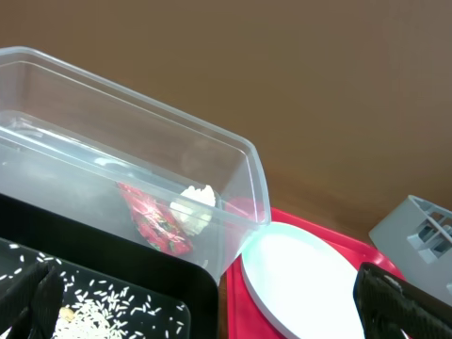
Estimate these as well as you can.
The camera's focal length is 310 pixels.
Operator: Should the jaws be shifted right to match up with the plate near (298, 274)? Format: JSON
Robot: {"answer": true}
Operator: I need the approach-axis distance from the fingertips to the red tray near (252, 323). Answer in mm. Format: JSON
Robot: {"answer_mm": 132}
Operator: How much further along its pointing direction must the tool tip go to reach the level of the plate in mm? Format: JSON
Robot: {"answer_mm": 215}
